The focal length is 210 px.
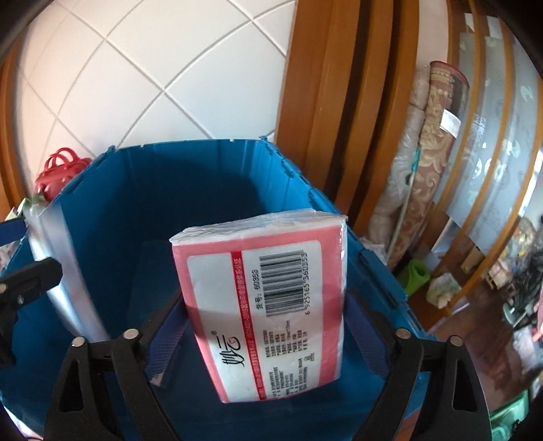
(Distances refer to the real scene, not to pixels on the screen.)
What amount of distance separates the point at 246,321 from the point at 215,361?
35mm

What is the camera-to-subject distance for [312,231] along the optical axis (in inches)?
3.94

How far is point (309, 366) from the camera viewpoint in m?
0.11

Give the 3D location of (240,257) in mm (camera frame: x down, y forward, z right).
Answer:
(12, 97, -14)

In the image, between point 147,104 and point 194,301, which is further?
point 147,104

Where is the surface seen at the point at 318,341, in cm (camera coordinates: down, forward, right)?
(6.5, 10.8, 2.9)

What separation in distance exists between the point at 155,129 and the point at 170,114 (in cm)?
8.0

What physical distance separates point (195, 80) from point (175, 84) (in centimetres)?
7.3

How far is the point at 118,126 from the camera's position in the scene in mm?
561

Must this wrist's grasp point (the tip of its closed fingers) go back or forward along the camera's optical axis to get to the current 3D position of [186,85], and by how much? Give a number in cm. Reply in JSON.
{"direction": "forward", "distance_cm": 43.1}

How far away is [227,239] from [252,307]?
0.04 m

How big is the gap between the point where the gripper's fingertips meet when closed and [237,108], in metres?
0.73

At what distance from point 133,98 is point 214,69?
317mm

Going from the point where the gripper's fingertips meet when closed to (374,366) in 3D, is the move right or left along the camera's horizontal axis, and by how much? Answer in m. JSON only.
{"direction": "right", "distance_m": 0.045}

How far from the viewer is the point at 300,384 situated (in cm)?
10.9

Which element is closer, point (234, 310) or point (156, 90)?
point (234, 310)

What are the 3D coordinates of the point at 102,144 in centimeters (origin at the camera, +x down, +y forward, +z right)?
(-34.6, 57.2, -66.4)

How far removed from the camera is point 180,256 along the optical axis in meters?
0.09

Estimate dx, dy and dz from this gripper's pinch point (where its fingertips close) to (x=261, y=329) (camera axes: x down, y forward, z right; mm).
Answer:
(16, -27, -5)

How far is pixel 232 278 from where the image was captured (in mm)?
98

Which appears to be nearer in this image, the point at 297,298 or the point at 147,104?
the point at 297,298

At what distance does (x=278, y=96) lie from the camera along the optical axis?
2.149ft

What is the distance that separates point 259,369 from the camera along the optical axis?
10.5cm

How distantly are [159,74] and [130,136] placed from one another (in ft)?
0.85

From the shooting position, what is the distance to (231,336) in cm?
10.1
